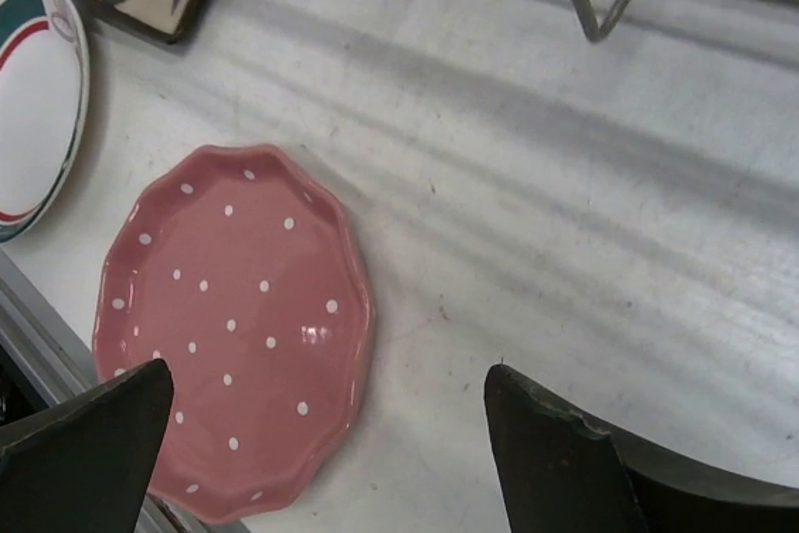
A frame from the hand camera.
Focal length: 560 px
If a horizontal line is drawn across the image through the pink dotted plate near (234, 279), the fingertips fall below it.
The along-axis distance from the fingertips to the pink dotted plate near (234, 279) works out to 12.4 cm.
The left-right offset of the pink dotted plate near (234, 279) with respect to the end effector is 5.7 cm left.
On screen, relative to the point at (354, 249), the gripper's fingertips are lower.
